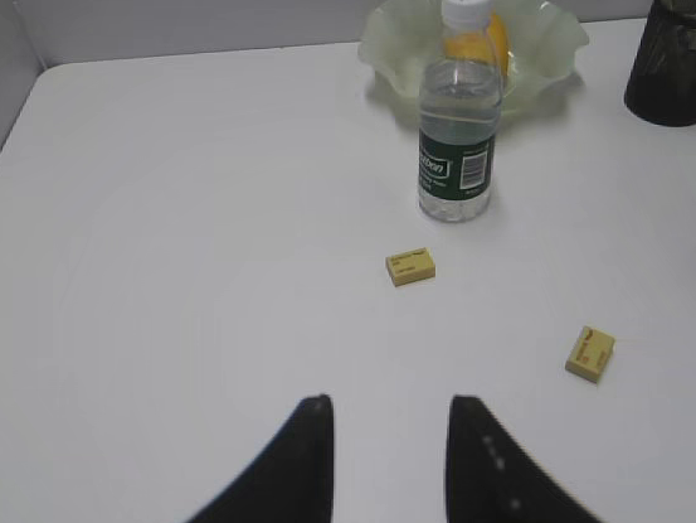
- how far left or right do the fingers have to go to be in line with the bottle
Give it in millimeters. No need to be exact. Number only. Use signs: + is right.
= +56
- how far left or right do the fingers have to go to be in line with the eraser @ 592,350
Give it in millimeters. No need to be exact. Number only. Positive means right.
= +136
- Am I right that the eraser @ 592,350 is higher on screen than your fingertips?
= yes
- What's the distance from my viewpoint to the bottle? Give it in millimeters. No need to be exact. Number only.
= 427
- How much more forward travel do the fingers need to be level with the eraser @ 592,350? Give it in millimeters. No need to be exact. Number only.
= 259
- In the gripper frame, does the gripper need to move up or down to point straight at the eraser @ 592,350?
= down
